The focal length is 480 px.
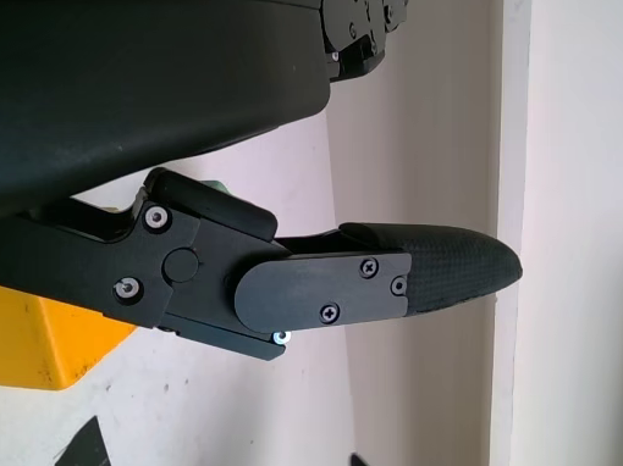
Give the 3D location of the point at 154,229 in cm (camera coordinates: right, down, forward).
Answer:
(-2.5, -0.1, 7.6)

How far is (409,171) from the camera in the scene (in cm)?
56.3

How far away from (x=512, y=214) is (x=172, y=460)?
42.1 centimetres

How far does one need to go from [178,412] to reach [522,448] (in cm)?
54.7

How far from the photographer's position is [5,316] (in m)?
0.131

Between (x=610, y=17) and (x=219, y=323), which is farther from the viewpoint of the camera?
(x=610, y=17)

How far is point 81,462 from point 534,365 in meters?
0.551

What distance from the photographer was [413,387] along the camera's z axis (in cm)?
67.3

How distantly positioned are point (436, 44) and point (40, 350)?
1.597ft

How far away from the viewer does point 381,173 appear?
0.571 m

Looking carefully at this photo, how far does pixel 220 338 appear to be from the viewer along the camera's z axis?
0.085 meters

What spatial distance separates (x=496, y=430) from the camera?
2.093 ft

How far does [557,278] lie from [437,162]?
189mm

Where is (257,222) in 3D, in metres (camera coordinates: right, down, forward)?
(-0.010, -0.002, 0.083)

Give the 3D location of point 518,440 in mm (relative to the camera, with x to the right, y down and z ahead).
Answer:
(272, 274, 650)

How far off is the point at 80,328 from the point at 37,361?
14mm

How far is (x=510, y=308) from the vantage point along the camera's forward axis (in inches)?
22.43

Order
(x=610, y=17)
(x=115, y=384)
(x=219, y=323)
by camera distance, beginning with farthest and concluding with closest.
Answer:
(x=610, y=17) → (x=115, y=384) → (x=219, y=323)

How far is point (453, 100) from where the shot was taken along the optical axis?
522 mm

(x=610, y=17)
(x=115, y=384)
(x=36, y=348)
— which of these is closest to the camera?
(x=36, y=348)

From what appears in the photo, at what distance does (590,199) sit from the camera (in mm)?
517

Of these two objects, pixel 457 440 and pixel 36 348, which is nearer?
pixel 36 348

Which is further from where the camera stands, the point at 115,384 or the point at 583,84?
the point at 583,84
